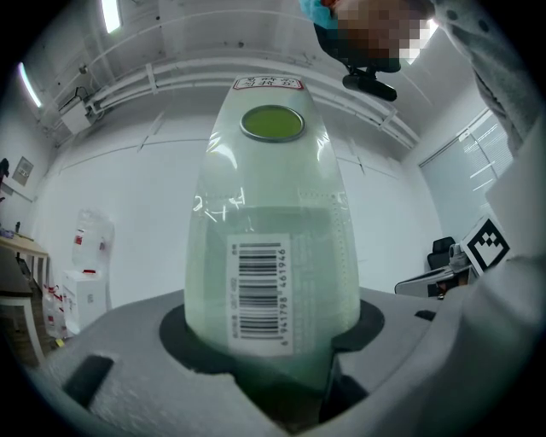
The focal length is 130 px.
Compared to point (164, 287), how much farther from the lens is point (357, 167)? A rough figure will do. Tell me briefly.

Compared with point (164, 287), point (357, 167) is farther from the lens by 0.7 metres.

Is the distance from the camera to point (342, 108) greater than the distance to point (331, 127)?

no

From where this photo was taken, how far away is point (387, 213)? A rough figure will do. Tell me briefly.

The range from the camera to point (387, 213) is 1.2 metres.

